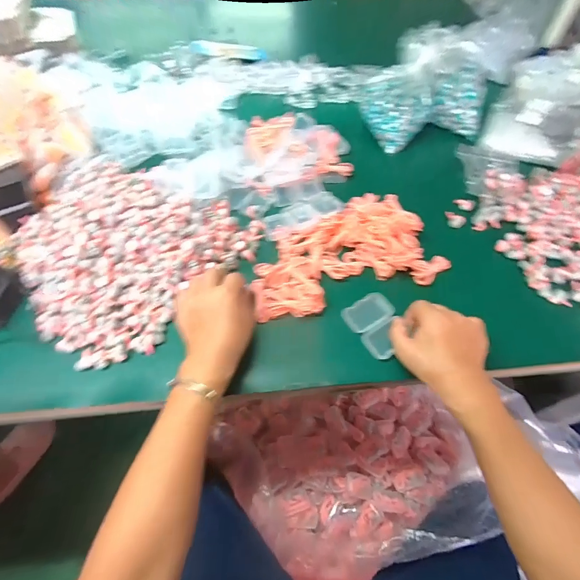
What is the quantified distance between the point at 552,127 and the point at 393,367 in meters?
0.585

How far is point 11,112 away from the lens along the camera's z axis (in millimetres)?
550

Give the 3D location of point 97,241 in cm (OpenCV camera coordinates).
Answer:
(-24.5, -6.2, 44.2)

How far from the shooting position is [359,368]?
399 mm

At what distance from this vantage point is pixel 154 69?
72.8cm

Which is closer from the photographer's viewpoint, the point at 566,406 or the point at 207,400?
the point at 207,400

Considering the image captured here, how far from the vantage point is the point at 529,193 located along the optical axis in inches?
21.92

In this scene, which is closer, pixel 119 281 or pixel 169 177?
pixel 119 281

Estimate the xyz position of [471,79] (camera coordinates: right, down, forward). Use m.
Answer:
(0.329, -0.382, 0.629)

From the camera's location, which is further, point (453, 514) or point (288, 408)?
point (288, 408)

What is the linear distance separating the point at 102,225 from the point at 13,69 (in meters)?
0.448

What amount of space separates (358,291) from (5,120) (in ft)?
2.003

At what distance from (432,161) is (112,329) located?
2.244 feet

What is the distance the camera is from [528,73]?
0.711 m

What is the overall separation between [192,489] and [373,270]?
1.087 ft

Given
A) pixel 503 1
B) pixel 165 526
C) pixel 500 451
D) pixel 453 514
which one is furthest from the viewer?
pixel 503 1

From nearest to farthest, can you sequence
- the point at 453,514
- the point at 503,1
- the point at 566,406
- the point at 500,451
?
the point at 500,451 < the point at 453,514 < the point at 566,406 < the point at 503,1

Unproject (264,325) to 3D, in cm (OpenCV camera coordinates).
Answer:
(-3.2, 4.4, 43.3)

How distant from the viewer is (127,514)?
274 millimetres

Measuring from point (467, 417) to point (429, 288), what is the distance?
0.189m

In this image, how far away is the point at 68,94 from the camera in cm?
64.3

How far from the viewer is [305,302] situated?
0.426 m

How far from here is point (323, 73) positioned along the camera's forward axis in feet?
2.541
